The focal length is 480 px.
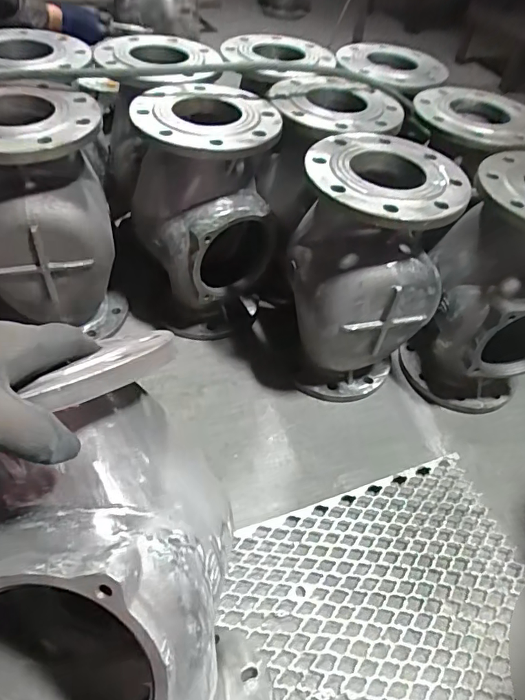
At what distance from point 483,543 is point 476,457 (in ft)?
0.469

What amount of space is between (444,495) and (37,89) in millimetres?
826

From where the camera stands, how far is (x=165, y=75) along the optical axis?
729 mm

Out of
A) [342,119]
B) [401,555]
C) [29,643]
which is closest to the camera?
[29,643]

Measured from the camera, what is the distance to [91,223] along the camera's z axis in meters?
0.686

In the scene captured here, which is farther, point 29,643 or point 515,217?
point 515,217

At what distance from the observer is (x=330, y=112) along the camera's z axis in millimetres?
734

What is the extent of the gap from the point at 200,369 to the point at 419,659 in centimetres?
52.9

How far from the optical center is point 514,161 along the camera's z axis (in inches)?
26.29

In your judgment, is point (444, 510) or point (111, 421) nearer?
point (111, 421)

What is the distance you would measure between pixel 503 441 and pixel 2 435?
77.2 cm

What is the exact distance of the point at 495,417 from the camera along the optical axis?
2.691 feet

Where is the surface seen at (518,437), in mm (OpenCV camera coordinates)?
(430, 147, 804)

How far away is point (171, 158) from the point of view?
2.181ft

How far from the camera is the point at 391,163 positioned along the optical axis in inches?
26.02

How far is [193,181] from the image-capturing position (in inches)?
27.41

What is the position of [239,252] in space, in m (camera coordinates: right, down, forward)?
(-0.042, -0.180, 0.886)

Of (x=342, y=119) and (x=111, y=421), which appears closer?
(x=111, y=421)

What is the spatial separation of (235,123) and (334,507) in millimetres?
557

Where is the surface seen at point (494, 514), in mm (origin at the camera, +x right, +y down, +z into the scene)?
(342, 242, 709)

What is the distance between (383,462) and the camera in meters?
0.748

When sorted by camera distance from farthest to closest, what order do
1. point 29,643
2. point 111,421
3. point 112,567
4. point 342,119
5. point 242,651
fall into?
1. point 342,119
2. point 242,651
3. point 29,643
4. point 111,421
5. point 112,567

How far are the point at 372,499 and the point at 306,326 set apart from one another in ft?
0.888
